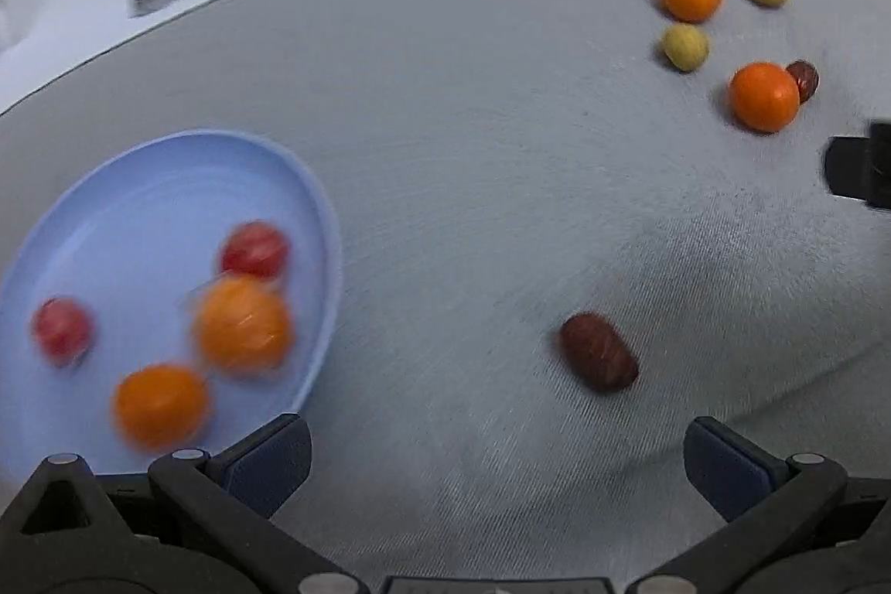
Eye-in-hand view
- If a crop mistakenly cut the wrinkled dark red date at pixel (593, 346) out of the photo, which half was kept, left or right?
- left
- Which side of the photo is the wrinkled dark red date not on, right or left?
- left
